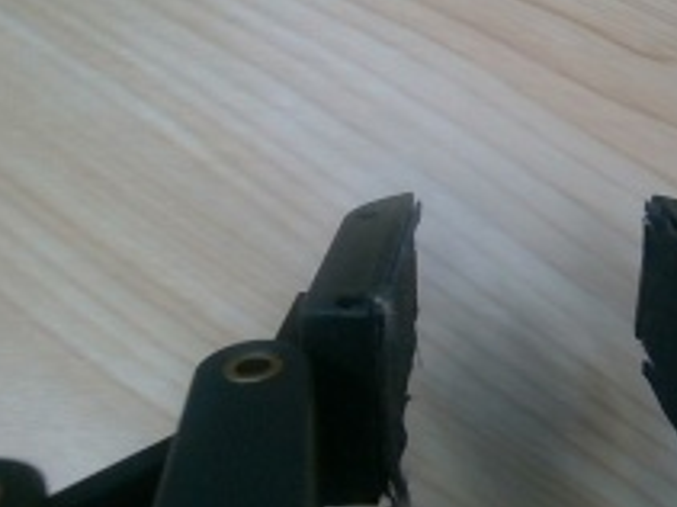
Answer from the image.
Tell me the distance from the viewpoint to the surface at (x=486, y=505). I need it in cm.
It's roughly 10.9cm from the lens.

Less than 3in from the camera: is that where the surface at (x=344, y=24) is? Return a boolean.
false

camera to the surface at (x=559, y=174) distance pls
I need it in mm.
Around 133mm.

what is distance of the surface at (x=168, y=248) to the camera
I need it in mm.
That's 137mm.

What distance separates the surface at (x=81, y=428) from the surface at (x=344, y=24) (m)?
I'd say 0.097m.

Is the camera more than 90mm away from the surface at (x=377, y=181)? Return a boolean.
true

